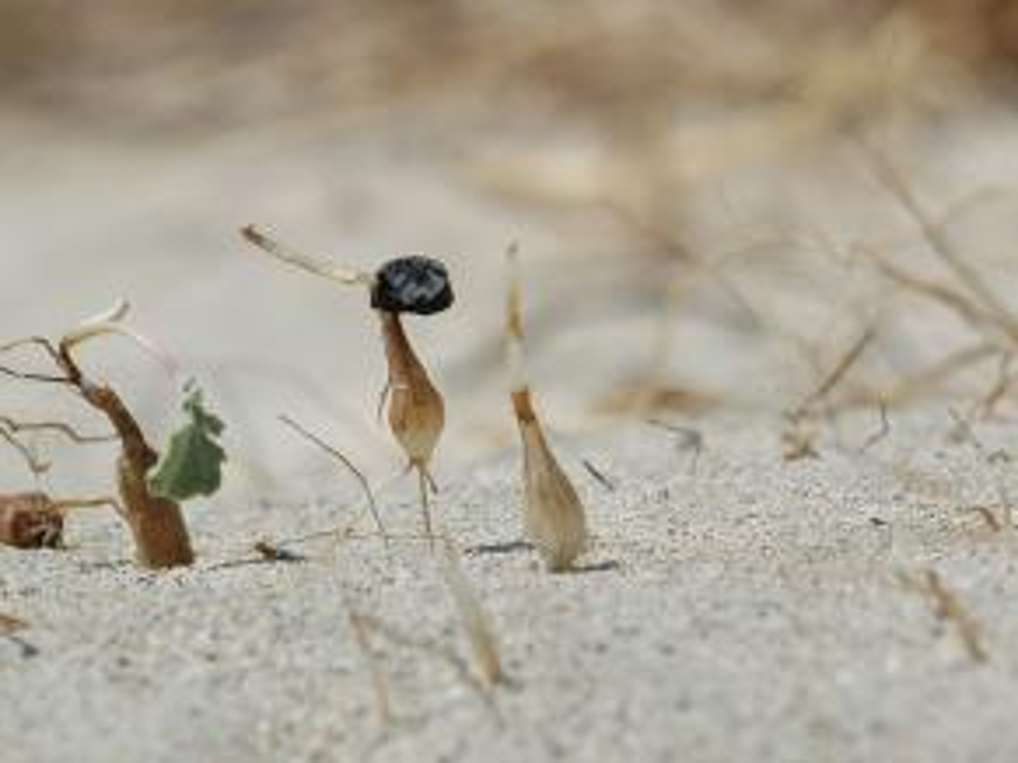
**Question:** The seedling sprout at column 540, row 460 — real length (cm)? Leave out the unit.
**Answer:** 2.8

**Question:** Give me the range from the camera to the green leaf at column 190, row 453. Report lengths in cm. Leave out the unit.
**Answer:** 32.0

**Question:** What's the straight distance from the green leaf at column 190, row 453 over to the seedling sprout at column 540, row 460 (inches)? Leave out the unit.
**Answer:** 1.2

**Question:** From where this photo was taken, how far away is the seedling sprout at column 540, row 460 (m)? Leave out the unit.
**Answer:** 0.318

